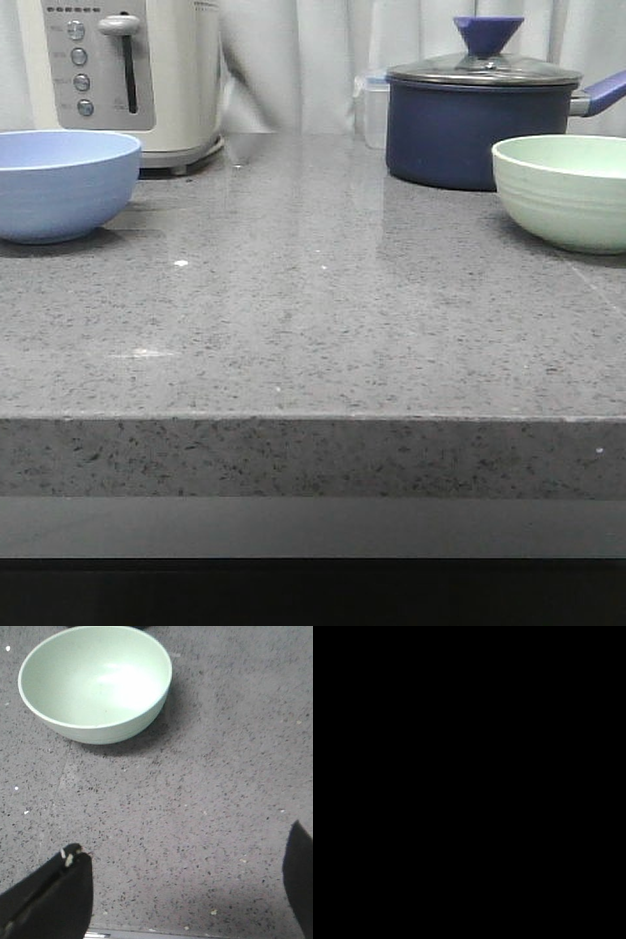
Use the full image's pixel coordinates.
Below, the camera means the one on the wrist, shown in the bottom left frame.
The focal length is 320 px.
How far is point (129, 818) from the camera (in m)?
0.27
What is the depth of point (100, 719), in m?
0.32
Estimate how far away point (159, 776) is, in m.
0.29
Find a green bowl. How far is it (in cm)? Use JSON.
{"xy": [94, 681], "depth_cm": 34.8}
